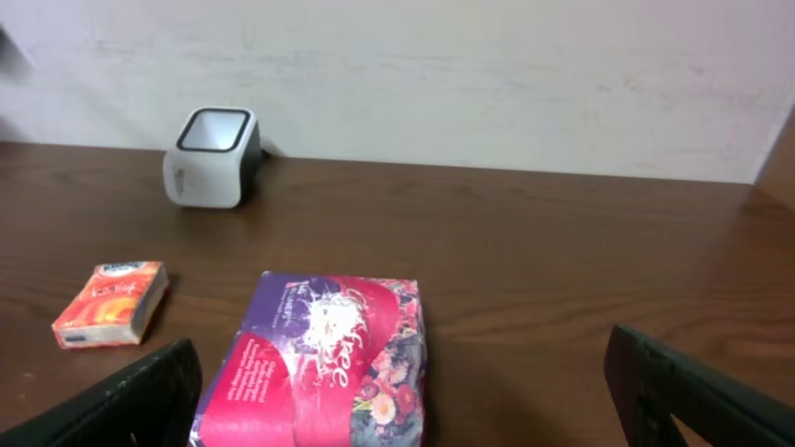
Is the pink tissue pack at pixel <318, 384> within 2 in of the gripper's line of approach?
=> No.
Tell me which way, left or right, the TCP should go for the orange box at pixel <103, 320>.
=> left
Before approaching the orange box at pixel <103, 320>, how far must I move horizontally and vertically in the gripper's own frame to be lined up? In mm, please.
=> Go 203 mm left and 107 mm down.
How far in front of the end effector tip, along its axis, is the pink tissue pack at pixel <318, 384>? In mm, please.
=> Around 86 mm to go.
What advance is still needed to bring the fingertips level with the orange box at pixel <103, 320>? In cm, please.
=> Something like 15.1 cm.
